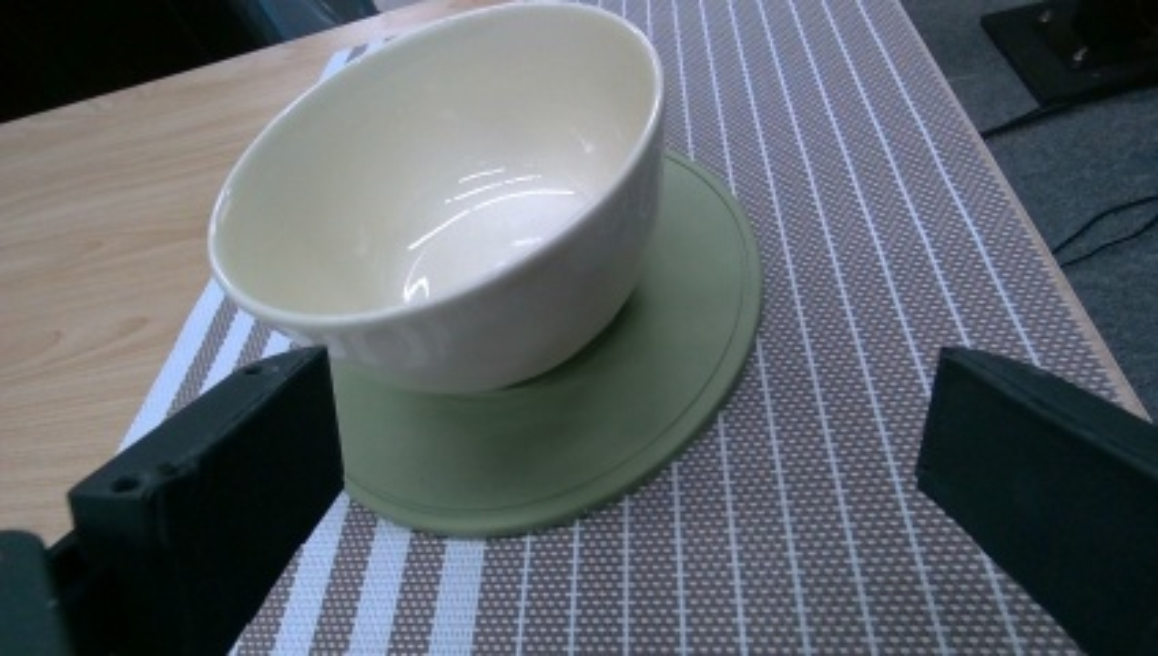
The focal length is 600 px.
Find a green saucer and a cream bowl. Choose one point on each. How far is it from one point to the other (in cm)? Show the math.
Green saucer: pixel (643, 397), depth ~ 16.3 cm
Cream bowl: pixel (446, 192), depth ~ 20.9 cm
Offset across the image ~ 9.2 cm
Depth offset = 20.9 - 16.3 = 4.6 cm
Straight-line distance = sqrt(offset across the image**2 + depth offset**2) = sqrt(9.2**2 + 4.6**2) = 10.3 cm
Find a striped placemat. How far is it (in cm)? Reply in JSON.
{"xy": [820, 206], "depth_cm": 19.1}
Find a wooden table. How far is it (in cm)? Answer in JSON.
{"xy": [96, 206], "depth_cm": 34.1}
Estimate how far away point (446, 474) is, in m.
0.166
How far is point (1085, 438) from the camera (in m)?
0.060
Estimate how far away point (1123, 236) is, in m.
0.870
